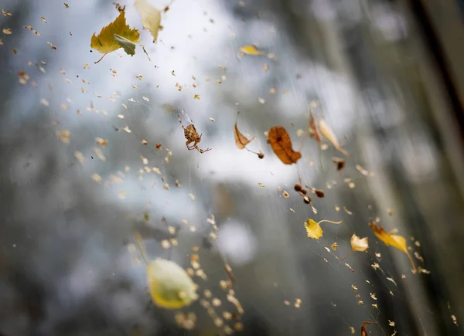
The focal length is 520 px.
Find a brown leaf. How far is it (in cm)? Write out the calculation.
Pixel: (282, 145)
Endpoints: (272, 127), (293, 162)
Size in the image = √((293 - 272)² + (162 - 127)²) = 41 px
Physical size ≈ 2.6 cm
Depth = focal length · physical size / size in the image = 520 · 2.6 / 41 = 33.0 cm
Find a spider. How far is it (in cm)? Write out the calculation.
Pixel: (192, 137)
Endpoints: (178, 114), (202, 153)
Size in the image = √((202 - 178)² + (153 - 114)²) = 46 px
Physical size ≈ 2.7 cm
Depth = focal length · physical size / size in the image = 520 · 2.7 / 46 = 30.5 cm
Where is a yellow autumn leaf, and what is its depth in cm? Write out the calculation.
Pixel: (168, 281)
Endpoints: (134, 234), (187, 305)
Size in the image = √((187 - 134)² + (305 - 234)²) = 89 px
Physical size ≈ 4.6 cm
Depth = focal length · physical size / size in the image = 520 · 4.6 / 89 = 26.9 cm
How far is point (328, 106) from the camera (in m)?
0.363
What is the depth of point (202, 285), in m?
0.277
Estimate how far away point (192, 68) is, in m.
0.322
